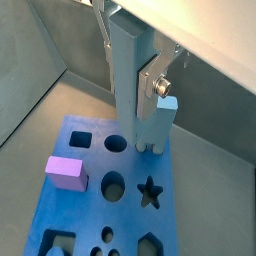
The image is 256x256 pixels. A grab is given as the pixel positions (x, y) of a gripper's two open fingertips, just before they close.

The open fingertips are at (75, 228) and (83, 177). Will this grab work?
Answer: No

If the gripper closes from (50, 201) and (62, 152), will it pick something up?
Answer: Yes

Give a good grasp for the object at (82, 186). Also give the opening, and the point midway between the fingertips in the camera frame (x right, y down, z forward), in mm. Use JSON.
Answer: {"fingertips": [[63, 204], [77, 153]], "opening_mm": 67, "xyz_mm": [-90, 62, 259]}

